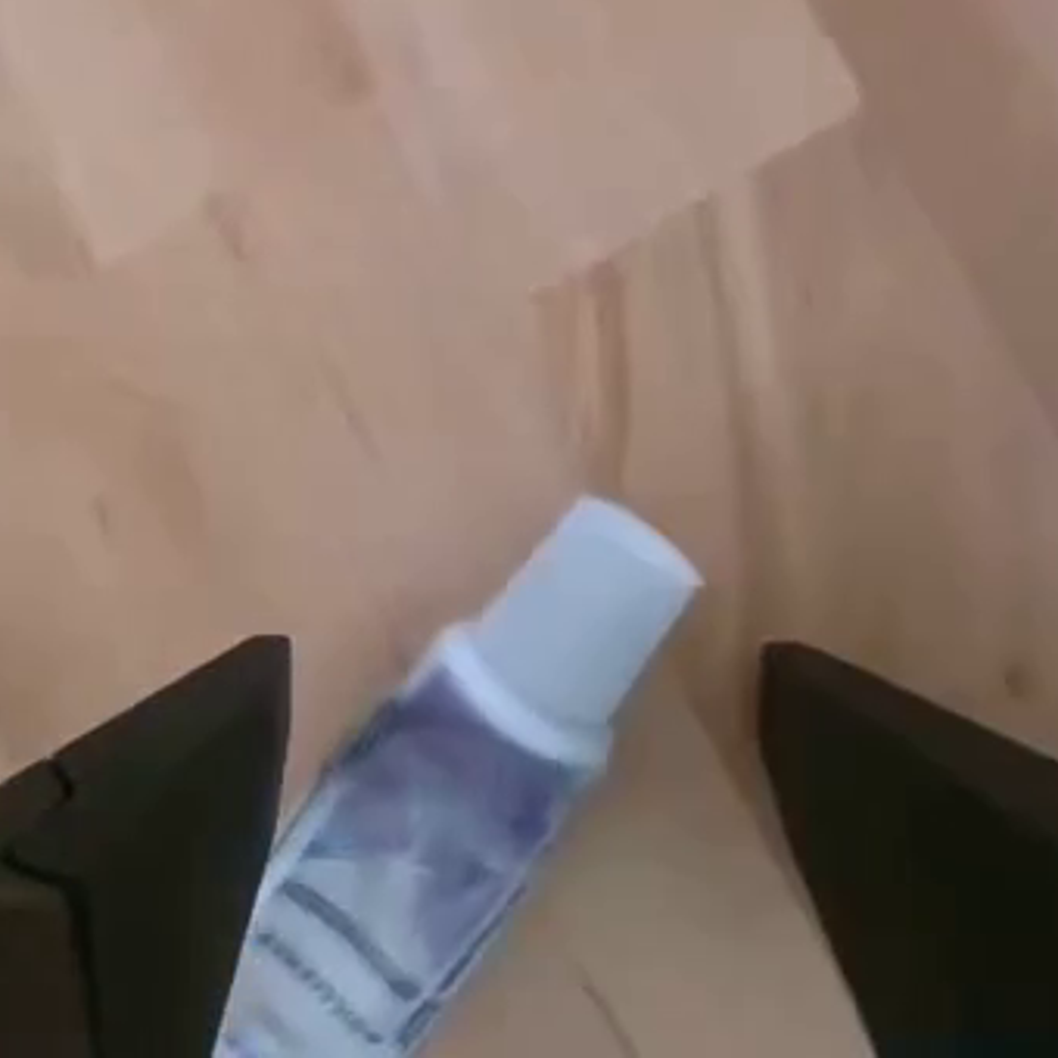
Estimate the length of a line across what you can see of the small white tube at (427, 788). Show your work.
True size ≈ 2.5 cm
Edges: (349, 738), (540, 860)
Size in pixels = √((540 - 349)² + (860 - 738)²) = 227 px
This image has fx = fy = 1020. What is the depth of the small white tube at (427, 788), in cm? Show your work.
Distance from the camera = focal length × true size / size in pixels = 1020 × 2.5 / 227 = 11.2 cm
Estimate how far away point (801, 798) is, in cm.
9.6
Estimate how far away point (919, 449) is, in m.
0.11
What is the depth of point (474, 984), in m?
0.12
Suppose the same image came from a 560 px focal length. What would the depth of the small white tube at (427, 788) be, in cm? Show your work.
Distance from the camera = focal length × true size / size in pixels = 560 × 2.5 / 227 = 6.2 cm
